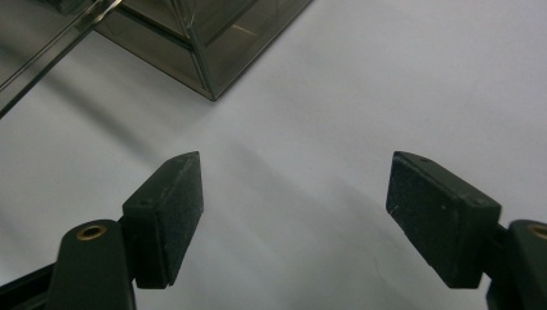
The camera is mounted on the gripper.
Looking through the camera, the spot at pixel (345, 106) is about 0.145 meters away.
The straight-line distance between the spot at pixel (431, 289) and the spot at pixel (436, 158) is 0.058 meters.
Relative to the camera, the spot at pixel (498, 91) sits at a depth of 0.146 meters.
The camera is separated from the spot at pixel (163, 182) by 0.077 meters.
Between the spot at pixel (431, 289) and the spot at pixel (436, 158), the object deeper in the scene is the spot at pixel (436, 158).
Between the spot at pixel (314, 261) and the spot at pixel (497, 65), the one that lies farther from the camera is the spot at pixel (497, 65).
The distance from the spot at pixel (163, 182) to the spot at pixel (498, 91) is 0.169 meters.
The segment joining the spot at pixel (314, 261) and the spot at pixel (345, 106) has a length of 0.078 meters.
